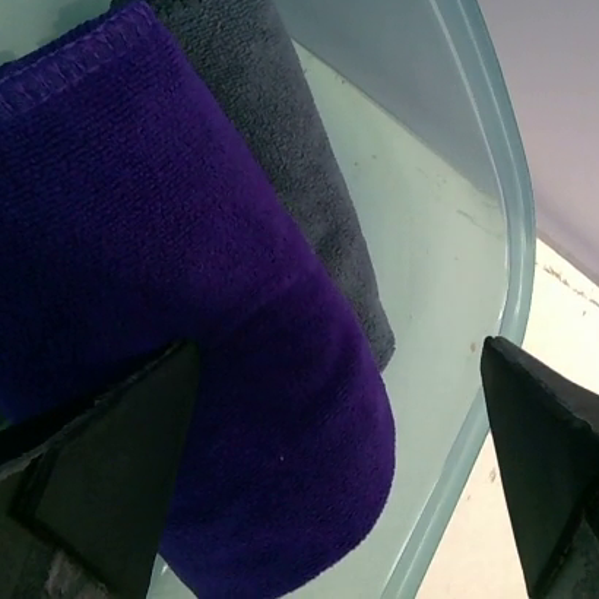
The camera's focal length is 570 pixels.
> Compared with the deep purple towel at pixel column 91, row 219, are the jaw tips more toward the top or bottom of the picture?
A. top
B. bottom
B
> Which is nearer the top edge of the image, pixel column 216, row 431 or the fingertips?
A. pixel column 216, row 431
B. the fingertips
B
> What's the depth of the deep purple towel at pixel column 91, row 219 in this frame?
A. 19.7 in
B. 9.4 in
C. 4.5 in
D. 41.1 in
C
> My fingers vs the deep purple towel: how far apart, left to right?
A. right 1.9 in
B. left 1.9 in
B
